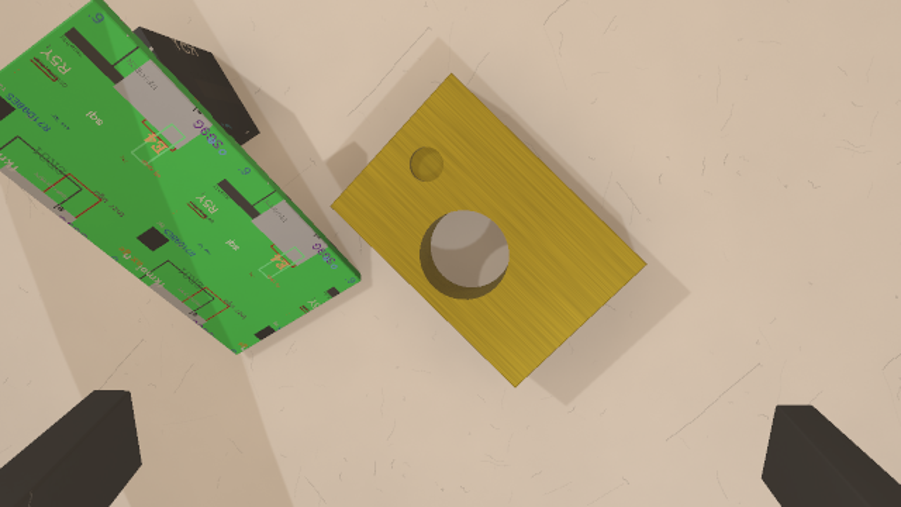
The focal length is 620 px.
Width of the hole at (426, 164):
15 millimetres
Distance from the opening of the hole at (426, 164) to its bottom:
4 millimetres
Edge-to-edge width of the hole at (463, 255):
39 millimetres
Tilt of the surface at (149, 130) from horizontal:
34 deg
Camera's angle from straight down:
11 deg
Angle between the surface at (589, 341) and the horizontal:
0 deg
